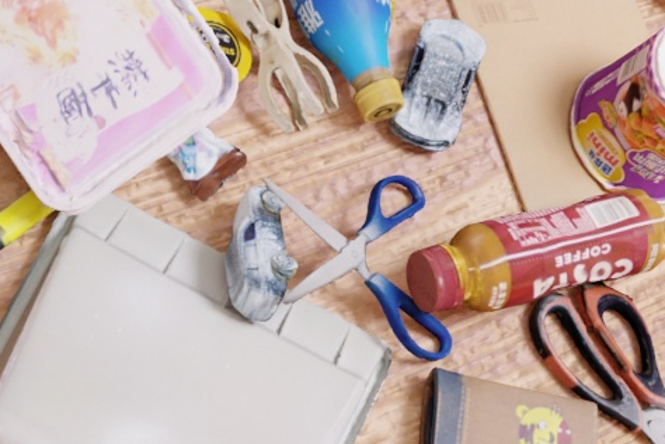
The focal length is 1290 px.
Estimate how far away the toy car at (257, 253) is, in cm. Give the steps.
Opposite edges: (276, 195), (247, 320)
True size ≈ 7.7 cm
Size in pixels = sqrt((276 - 247)^2 + (320 - 195)^2) = 128 px
Depth = focal length * true size / size in pixels = 1290 * 7.7 / 128 = 77.6 cm
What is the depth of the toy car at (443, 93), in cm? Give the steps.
Opposite edges: (459, 20), (417, 148)
True size ≈ 9.2 cm
Size in pixels = sqrt((459 - 417)^2 + (148 - 20)^2) = 135 px
Depth = focal length * true size / size in pixels = 1290 * 9.2 / 135 = 87.9 cm
